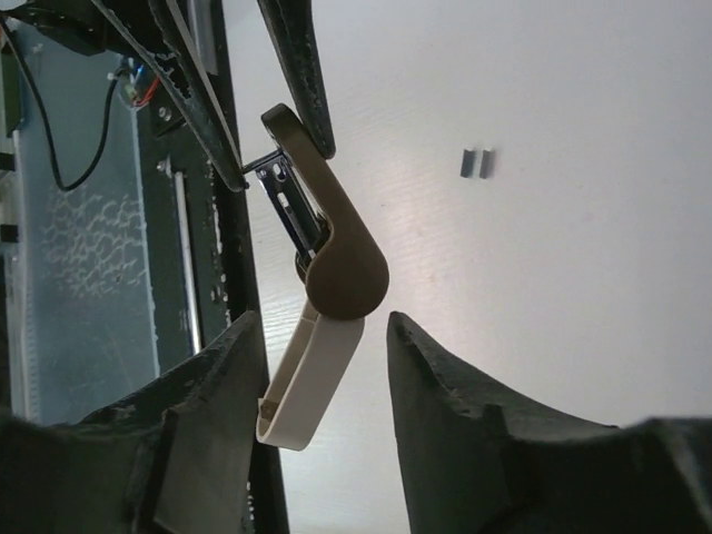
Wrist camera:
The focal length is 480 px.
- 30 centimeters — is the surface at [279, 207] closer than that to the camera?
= yep
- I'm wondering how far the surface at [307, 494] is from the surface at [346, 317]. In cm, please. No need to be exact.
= 28
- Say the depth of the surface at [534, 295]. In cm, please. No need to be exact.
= 27
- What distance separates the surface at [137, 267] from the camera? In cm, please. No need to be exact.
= 51
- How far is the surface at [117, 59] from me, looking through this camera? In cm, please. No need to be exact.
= 55
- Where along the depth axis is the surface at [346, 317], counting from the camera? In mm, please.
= 146
